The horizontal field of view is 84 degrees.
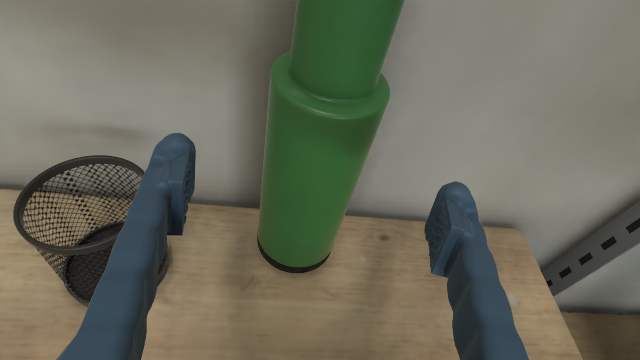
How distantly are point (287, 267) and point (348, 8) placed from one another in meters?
0.234

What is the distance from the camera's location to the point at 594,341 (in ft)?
1.995

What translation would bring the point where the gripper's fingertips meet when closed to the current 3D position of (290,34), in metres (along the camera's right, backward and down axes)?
(-0.019, -0.067, -0.103)

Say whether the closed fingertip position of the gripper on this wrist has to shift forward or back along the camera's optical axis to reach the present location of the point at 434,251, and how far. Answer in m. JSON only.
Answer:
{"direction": "back", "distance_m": 0.020}

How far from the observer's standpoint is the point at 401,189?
37.5 cm

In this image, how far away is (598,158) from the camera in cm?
34.8

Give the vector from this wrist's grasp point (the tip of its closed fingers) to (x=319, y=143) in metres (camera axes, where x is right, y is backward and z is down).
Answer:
(0.001, -0.035, -0.025)

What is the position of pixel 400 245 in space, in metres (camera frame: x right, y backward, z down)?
(0.087, -0.383, 0.070)

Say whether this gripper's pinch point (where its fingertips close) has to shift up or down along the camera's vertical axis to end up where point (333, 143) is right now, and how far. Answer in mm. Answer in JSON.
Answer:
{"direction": "up", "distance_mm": 25}

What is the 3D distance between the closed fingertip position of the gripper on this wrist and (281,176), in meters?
0.074

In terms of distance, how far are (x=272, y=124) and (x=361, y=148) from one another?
0.059 m

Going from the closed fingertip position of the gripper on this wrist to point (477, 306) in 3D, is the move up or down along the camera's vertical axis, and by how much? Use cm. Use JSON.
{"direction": "down", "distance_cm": 3.5}

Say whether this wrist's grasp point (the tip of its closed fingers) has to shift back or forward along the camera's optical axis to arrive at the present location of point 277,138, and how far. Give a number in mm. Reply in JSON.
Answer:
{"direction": "forward", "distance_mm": 50}

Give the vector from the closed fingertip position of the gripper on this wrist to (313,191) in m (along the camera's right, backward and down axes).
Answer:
(-0.003, -0.069, 0.005)

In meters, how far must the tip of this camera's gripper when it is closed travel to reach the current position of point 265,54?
0.127

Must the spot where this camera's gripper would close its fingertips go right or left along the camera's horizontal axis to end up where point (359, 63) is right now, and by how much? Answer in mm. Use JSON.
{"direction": "right", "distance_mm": 22}

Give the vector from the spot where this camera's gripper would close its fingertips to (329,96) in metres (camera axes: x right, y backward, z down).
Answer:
(0.007, -0.023, -0.050)

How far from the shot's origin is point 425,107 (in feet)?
0.967

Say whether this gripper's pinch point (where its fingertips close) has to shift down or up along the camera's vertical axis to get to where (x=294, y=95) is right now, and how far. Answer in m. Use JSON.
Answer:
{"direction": "up", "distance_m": 0.051}
